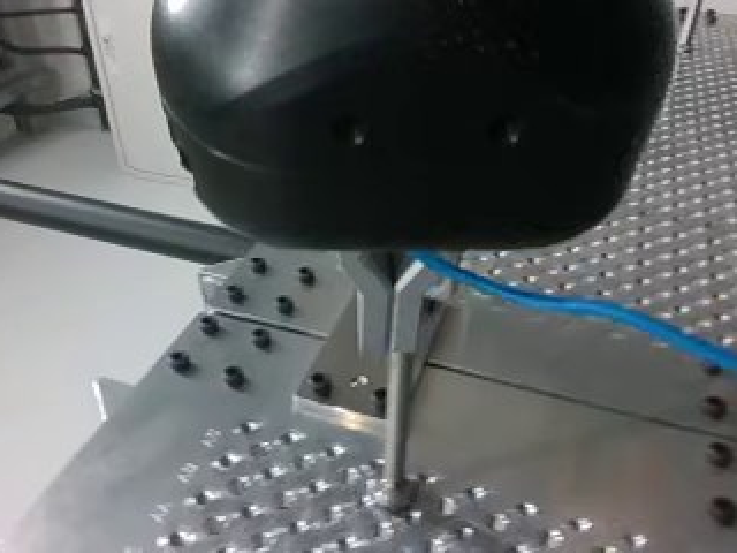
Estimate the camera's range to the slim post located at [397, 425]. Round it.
Around 10 inches
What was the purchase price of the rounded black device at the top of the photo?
The purchase price cannot be determined from the photo.
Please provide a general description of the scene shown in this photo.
A rounded black gripper body with two grey metal fingers is positioned above a silver metal surface. A slim metal rod stands upright at the fingers, and the surface carries many rows of small holes and several black fasteners. A pale floor is visible to the left.
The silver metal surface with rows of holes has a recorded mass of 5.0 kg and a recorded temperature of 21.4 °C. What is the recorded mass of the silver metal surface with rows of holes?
The recorded mass of the silver metal surface is 5.0 kg.
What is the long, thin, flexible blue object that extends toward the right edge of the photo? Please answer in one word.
Cable
